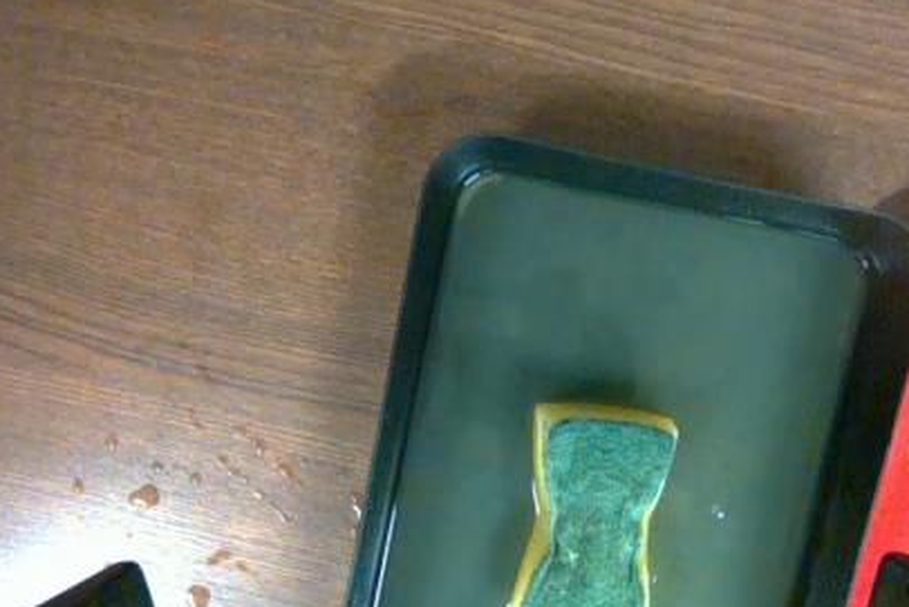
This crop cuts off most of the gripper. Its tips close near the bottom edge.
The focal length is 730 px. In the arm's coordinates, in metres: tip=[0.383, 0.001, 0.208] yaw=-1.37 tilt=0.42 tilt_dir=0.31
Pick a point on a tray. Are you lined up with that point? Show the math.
Tray: pixel (697, 299)
Going straight down, the gripper lands at: (539, 408)
Gap right in the picture: about 0.065 m
Gap up in the picture: about 0.045 m
Picture right, in the arm's axes = (cos(yaw), sin(yaw)) = (cos(-1.37), sin(-1.37)) = (0.199, -0.980)
Picture up, in the arm's axes = (-sin(yaw), cos(yaw)) = (0.980, 0.199)
Move = gap right * picture right + gap up * picture up = 0.065 * (0.199, -0.980) + 0.045 * (0.980, 0.199) = (0.057, -0.055) m
New position = tip + move = (0.383, 0.001) + (0.057, -0.055) = (0.440, -0.054) m
Length of the move = sqrt(0.057^2 + (-0.055)^2) = 0.079 m
Lined up (within 0.02 m)? 0.079 >= 0.02, so no
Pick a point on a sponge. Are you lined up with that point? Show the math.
Sponge: pixel (601, 444)
Going straight down, the gripper lands at: (539, 408)
Gap right in the picture: about 0.024 m
Gap up in the picture: about -0.012 m
Picture right, in the arm's axes = (cos(yaw), sin(yaw)) = (cos(-1.37), sin(-1.37)) = (0.199, -0.980)
Picture up, in the arm's axes = (-sin(yaw), cos(yaw)) = (0.980, 0.199)
Move = gap right * picture right + gap up * picture up = 0.024 * (0.199, -0.980) + (-0.012) * (0.980, 0.199) = (-0.007, -0.026) m
New position = tip + move = (0.383, 0.001) + (-0.007, -0.026) = (0.376, -0.025) m
Length of the move = sqrt((-0.007)^2 + (-0.026)^2) = 0.027 m
Lined up (within 0.02 m)? 0.027 >= 0.02, so no
